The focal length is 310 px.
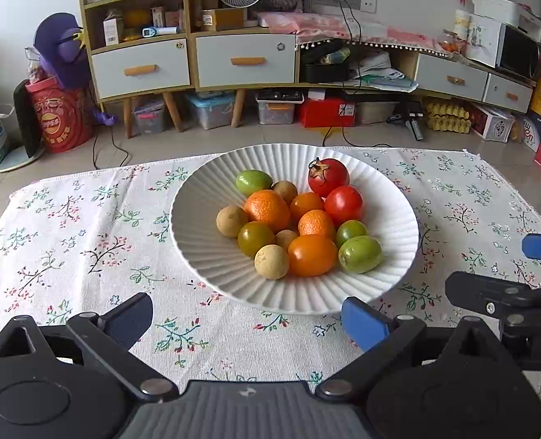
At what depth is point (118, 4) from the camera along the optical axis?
2.756 feet

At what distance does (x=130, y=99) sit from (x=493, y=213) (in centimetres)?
118.8

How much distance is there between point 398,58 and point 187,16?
88.7cm

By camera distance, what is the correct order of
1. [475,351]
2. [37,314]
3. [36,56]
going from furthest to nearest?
[36,56]
[37,314]
[475,351]

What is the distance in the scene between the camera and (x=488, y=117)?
1252 millimetres

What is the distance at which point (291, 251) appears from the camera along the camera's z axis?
0.718 feet

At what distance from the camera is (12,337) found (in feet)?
0.213

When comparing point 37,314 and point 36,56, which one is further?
point 36,56

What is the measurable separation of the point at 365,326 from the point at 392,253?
126mm

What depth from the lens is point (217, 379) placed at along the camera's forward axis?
0.597 feet

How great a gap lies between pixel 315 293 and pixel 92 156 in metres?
1.131

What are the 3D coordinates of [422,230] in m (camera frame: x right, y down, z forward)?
(0.164, 0.010, 0.301)

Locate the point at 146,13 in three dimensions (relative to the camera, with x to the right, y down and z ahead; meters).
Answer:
(-0.459, -0.804, 0.911)

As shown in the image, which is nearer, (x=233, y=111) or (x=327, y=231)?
(x=327, y=231)

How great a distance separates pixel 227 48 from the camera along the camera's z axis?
3.105 ft

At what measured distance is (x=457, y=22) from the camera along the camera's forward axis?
3.698ft

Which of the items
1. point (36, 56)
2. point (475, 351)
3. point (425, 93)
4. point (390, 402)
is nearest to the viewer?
point (390, 402)

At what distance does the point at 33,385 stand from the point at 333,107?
1.265m

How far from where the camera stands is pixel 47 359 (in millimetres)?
56

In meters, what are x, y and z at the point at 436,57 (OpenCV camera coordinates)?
(0.727, -0.695, 1.039)

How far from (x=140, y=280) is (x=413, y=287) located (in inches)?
9.23

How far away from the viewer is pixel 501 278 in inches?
9.72

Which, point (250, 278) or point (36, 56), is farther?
point (36, 56)
